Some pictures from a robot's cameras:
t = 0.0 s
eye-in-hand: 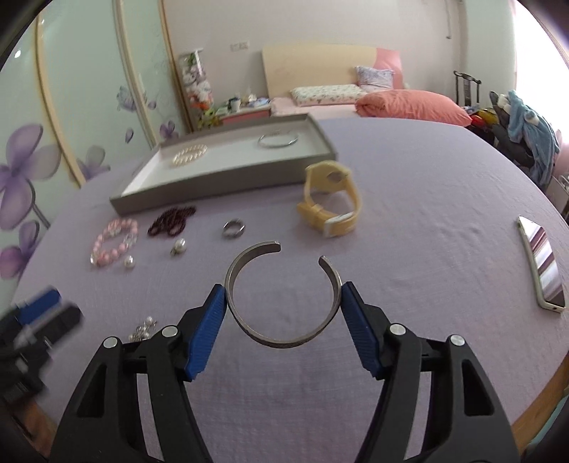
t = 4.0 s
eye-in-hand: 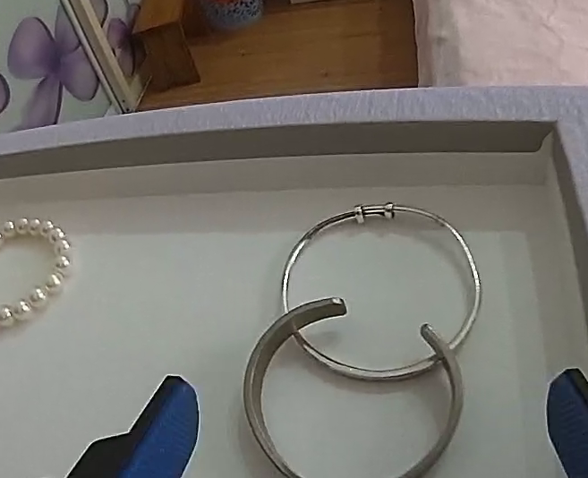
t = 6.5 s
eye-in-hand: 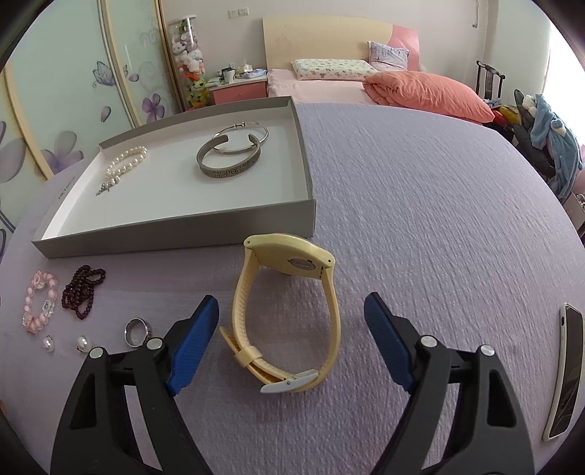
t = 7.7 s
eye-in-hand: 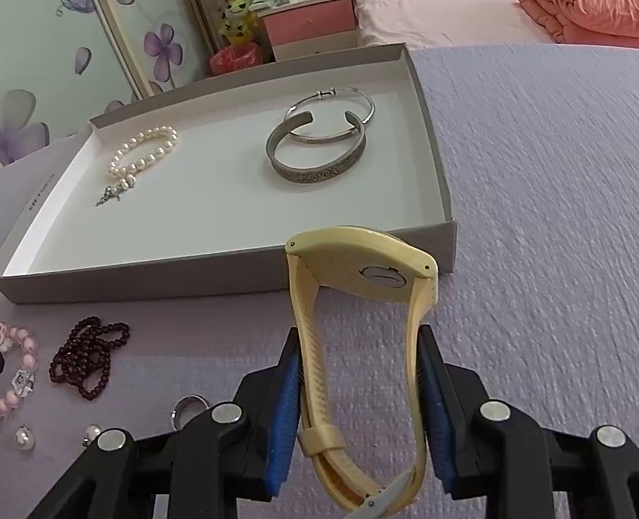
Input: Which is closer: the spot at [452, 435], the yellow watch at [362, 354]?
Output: the spot at [452, 435]
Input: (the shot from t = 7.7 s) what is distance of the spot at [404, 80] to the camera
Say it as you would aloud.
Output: twenty-eight centimetres
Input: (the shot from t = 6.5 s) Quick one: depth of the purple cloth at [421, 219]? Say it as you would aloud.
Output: sixteen centimetres
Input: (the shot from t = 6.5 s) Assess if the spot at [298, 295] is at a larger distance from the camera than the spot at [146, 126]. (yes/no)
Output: no
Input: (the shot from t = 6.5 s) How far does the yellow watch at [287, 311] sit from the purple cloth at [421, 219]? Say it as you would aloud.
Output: thirteen centimetres
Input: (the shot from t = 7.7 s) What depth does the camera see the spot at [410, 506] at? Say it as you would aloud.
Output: twelve centimetres
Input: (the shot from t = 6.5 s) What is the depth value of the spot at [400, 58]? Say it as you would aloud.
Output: one hundred thirty-eight centimetres
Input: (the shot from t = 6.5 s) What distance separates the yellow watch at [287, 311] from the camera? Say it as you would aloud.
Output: twelve centimetres
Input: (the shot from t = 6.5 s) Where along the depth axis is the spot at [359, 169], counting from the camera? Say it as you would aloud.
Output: twenty centimetres
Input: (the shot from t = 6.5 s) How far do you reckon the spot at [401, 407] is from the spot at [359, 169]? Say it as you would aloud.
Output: nineteen centimetres
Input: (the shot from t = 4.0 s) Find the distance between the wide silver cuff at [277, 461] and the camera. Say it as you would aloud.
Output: sixteen centimetres
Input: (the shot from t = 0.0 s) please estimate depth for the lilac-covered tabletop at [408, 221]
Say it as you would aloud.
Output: twenty centimetres
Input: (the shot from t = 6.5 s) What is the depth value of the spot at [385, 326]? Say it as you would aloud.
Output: eight centimetres
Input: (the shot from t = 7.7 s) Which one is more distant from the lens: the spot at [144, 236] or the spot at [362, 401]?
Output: the spot at [144, 236]
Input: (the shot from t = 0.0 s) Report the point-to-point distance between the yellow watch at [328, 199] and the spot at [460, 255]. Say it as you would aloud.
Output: fifteen centimetres
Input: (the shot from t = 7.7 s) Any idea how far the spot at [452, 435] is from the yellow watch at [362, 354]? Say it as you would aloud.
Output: ten centimetres
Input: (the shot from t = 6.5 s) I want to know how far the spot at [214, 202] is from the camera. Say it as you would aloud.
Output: eighteen centimetres
